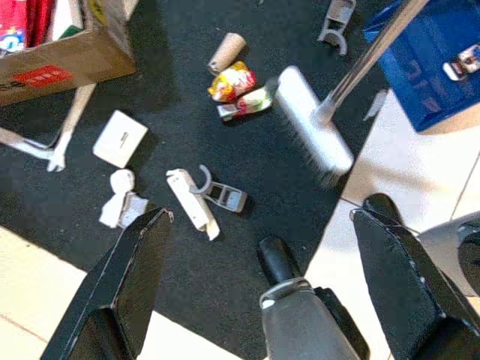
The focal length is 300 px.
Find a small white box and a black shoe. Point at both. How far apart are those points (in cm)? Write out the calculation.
Small white box: pixel (122, 134), depth ≈ 63.6 cm
Black shoe: pixel (277, 262), depth ≈ 63.3 cm
Difference in the image plane ≈ 42.1 cm
Depth difference = 63.6 - 63.3 = 0.3 cm
Total distance = √(difference in the image plane² + depth difference²) = √(42.1² + 0.3²) = 42.1 cm
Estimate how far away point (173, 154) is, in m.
0.677
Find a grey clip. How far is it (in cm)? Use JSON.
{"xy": [229, 198], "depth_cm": 64.3}
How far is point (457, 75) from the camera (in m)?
0.620
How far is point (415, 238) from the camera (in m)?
0.081
